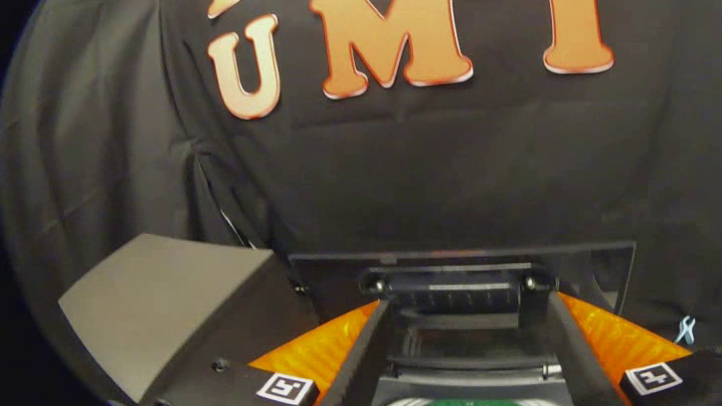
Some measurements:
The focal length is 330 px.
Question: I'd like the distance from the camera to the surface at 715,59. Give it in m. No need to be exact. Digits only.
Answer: 0.34

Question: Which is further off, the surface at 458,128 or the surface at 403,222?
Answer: surface at 403,222

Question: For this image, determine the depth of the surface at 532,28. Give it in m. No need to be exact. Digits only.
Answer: 0.54

